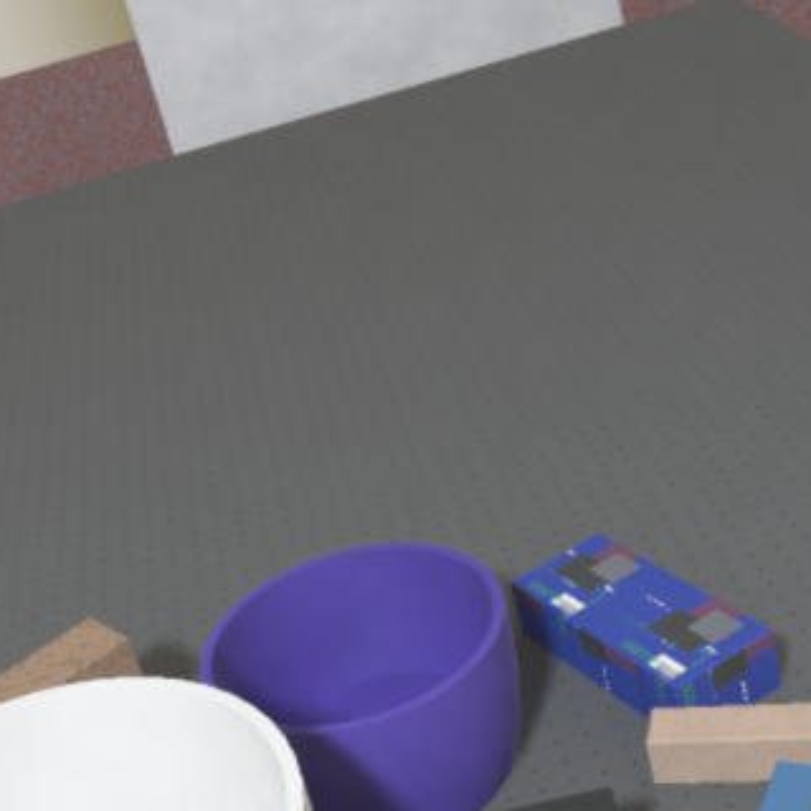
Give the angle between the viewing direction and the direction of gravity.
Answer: 64 deg
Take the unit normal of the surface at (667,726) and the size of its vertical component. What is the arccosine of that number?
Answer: 1 deg
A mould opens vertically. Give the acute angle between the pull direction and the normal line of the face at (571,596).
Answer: 0 deg
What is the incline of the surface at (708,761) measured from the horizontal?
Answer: 90 deg
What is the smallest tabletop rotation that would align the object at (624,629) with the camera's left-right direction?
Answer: 58 deg
